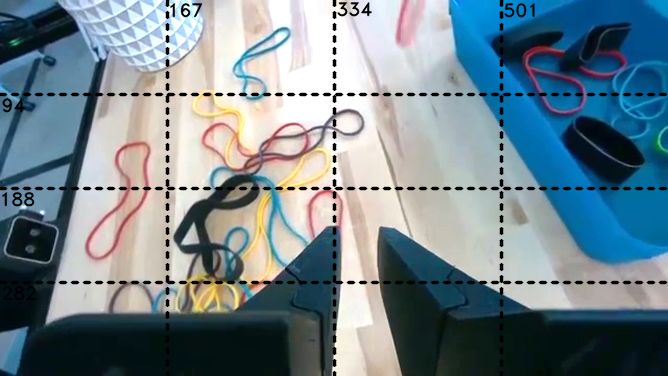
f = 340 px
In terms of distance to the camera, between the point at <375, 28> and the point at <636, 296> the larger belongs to the point at <375, 28>.
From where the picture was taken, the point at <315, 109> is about 358 mm away.
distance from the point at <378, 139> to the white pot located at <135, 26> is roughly 330 mm
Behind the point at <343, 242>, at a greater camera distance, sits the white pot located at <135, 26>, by 123 mm.
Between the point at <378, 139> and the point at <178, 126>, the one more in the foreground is the point at <378, 139>.
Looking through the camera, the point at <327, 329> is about 64 mm away.
